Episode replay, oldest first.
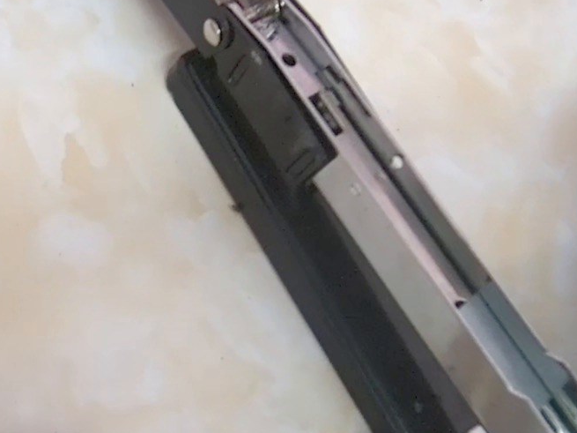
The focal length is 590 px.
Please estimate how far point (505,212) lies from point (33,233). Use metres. Approx. 0.146 m.
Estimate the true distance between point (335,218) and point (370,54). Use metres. Approx. 0.068 m.
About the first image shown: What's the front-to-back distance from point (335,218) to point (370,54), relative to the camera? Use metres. Approx. 0.047 m.
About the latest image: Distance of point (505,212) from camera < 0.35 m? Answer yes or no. Yes.
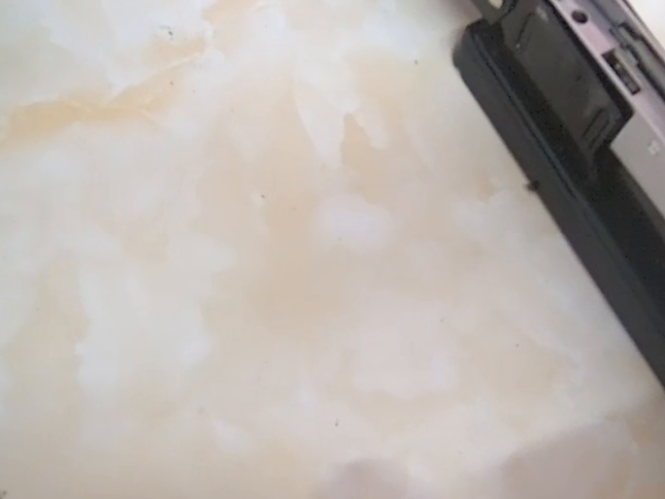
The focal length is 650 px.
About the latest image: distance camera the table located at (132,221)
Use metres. Approx. 0.156 m.
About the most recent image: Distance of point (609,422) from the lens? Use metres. Approx. 0.139 m.
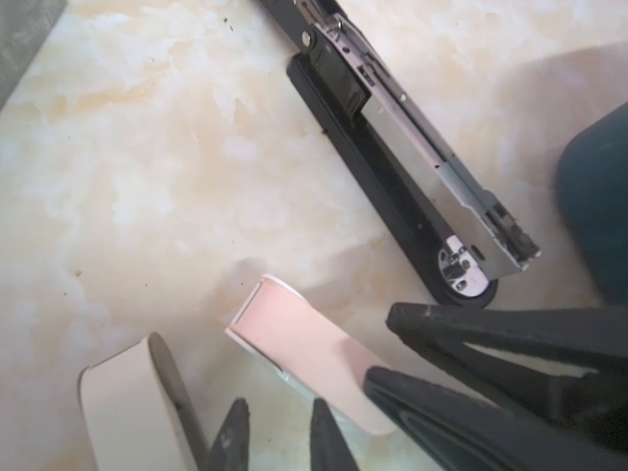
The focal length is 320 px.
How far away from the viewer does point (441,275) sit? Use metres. Approx. 0.163 m.
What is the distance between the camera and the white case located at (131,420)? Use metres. Approx. 0.093 m.
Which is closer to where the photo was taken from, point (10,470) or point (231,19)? Point (10,470).
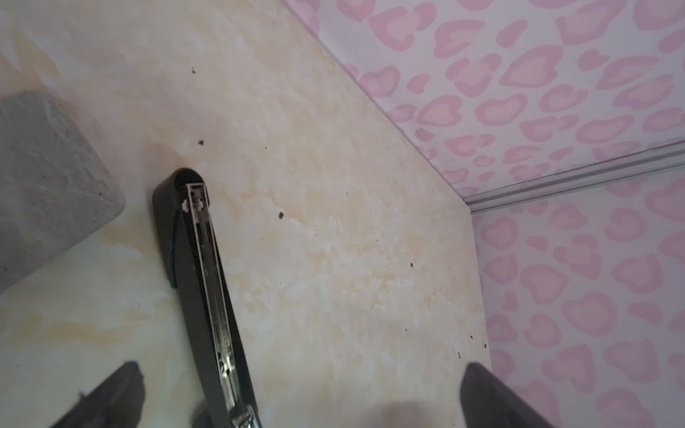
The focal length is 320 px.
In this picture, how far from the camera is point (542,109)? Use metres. Approx. 0.559 m.
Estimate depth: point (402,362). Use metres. Approx. 0.397 m.
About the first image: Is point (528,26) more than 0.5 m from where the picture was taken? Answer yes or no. No.
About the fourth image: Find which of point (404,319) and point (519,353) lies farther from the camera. Point (519,353).
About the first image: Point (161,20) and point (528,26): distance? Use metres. Approx. 0.137 m.
